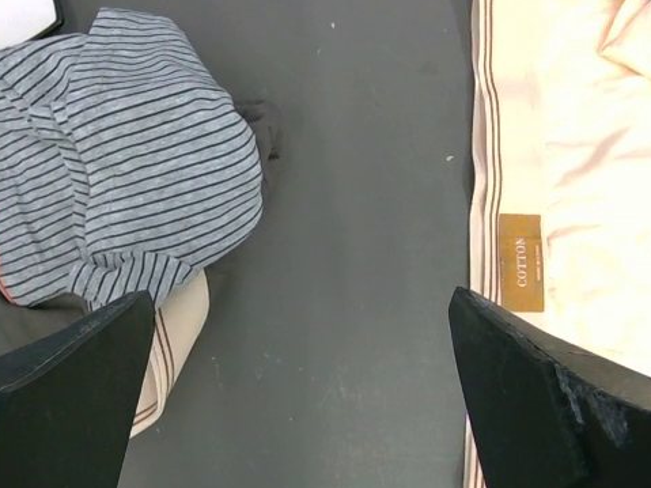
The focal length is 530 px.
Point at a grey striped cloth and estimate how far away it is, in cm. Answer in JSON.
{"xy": [102, 150], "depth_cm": 26.7}
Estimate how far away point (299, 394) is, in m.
0.304
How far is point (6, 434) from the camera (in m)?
0.076
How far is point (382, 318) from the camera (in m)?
0.306
